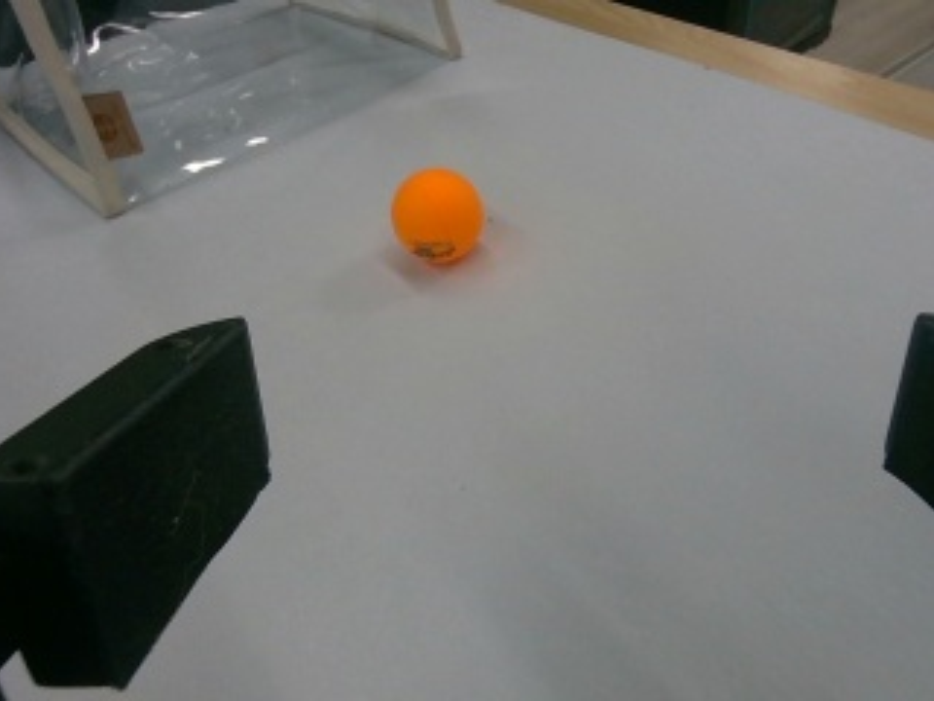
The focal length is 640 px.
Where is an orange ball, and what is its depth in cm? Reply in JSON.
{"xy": [439, 208], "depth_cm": 26.5}
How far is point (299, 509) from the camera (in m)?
0.207
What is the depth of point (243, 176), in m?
0.354
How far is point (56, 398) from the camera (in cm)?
24.6
